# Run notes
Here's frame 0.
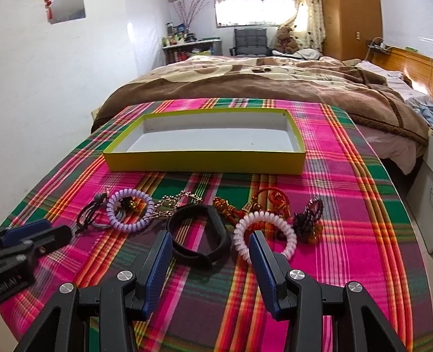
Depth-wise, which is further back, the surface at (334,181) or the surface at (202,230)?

surface at (334,181)

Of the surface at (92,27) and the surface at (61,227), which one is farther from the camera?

surface at (92,27)

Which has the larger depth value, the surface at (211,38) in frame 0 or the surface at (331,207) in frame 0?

surface at (211,38) in frame 0

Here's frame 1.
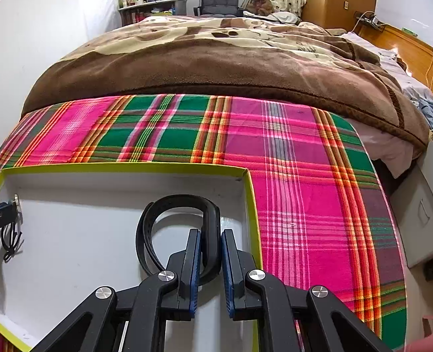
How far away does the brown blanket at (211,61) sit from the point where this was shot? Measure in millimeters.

534

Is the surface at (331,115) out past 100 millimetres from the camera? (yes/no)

yes

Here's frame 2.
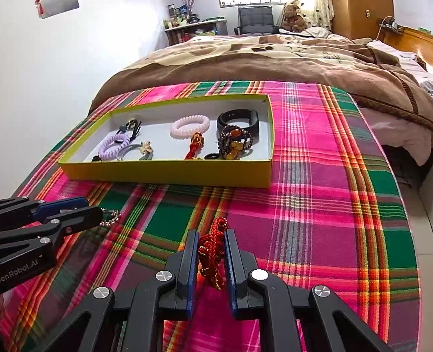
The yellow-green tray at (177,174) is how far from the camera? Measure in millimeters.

192

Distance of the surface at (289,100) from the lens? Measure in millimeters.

316

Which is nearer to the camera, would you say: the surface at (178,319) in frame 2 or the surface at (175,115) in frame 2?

surface at (178,319) in frame 2

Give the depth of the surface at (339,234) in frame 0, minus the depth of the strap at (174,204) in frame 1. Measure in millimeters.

24

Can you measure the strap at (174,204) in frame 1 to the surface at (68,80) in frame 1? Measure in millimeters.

696

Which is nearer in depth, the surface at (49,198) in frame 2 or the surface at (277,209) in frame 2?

surface at (277,209) in frame 2

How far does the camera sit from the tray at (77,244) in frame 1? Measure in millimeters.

127

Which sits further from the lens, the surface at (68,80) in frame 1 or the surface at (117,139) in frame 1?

surface at (68,80) in frame 1

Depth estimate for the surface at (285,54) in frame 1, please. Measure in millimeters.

623

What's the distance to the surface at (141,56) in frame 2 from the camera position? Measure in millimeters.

1898

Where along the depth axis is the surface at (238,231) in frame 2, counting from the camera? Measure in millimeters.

157

